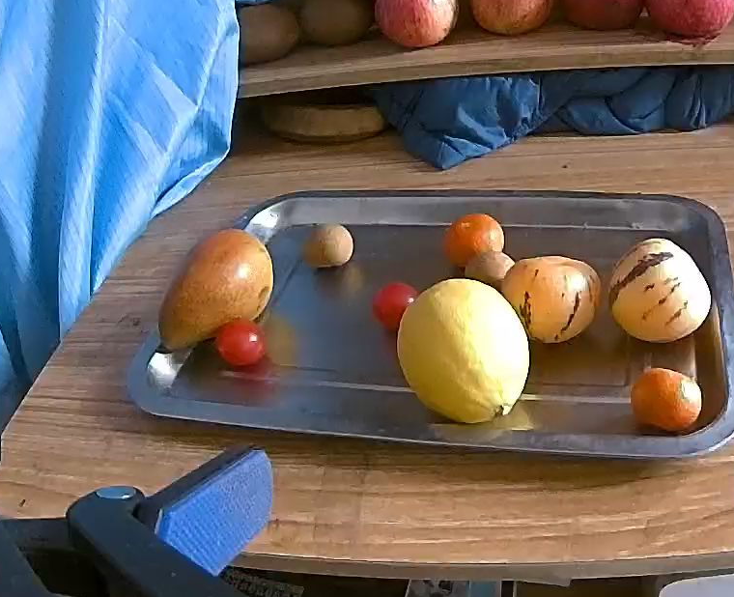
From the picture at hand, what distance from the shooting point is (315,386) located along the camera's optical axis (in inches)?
14.10

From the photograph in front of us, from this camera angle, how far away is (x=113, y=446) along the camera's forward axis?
1.146 feet

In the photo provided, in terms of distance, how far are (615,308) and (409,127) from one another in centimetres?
27.3

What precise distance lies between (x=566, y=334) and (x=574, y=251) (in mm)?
93

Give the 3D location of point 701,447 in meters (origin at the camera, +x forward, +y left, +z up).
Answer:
(0.260, -0.131, -0.061)

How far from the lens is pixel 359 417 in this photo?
12.42 inches

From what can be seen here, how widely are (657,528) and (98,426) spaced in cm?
27.8

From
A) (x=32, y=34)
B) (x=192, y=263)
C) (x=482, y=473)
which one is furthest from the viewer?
(x=32, y=34)

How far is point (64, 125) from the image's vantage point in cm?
45.5

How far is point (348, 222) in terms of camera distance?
0.475 meters

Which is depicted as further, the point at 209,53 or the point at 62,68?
the point at 209,53

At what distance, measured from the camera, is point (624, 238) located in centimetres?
40.4

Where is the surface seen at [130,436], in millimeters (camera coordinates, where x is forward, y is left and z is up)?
(354, 123, -70)

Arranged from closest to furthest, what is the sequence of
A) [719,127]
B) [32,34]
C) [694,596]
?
[694,596], [32,34], [719,127]

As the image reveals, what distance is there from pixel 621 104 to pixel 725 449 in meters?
0.318

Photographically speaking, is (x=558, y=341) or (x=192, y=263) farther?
(x=192, y=263)

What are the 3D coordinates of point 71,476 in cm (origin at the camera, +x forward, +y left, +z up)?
(33.7, 15.2, -8.9)

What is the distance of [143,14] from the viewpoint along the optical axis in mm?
505

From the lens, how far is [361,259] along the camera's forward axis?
0.440 meters

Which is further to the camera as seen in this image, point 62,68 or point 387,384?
point 62,68

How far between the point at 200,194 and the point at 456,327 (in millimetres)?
327

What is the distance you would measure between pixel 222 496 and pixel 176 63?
468 mm

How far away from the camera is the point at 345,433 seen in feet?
1.013
